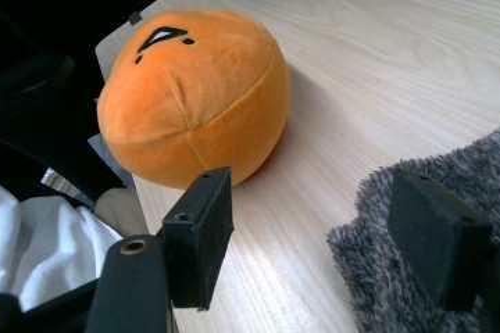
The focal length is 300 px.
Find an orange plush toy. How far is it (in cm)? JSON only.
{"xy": [195, 96], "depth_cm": 15.8}
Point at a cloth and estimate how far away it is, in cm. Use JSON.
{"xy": [49, 239], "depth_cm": 31.8}
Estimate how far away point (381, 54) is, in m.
0.237
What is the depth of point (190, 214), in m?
0.074
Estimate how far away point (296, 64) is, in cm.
27.2
